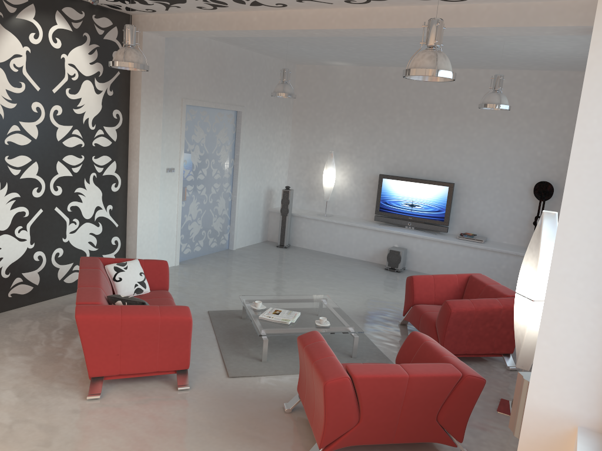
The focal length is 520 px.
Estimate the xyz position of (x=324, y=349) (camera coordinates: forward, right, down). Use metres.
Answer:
(3.82, 0.17, 0.91)

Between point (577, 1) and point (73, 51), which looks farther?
point (73, 51)

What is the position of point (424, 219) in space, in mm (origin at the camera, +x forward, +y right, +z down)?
(9260, 2188, -110)

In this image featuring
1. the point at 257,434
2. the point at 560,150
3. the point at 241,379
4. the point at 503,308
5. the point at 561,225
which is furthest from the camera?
the point at 560,150

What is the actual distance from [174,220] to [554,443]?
660cm

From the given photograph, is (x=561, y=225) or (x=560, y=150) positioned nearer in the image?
(x=561, y=225)

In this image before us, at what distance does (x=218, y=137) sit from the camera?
8.71 meters

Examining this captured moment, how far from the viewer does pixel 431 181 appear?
9.11 metres

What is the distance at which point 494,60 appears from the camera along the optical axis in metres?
7.69

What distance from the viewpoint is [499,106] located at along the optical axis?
619cm

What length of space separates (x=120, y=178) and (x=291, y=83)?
4.63 metres

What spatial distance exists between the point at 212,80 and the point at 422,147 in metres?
3.86

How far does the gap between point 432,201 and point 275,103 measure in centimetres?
347

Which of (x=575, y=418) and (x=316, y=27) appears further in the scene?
(x=316, y=27)

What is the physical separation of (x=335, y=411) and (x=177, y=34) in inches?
203

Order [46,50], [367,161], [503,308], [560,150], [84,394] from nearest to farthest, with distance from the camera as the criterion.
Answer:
[84,394], [503,308], [46,50], [560,150], [367,161]

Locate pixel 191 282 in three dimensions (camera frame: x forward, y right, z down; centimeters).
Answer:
(739, -155, 80)

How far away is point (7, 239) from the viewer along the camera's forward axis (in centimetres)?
567

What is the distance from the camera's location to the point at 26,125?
18.5 ft

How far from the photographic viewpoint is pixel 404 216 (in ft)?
30.9

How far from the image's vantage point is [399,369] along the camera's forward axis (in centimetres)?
352

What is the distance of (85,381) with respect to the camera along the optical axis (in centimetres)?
444

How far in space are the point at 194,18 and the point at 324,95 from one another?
14.2 feet
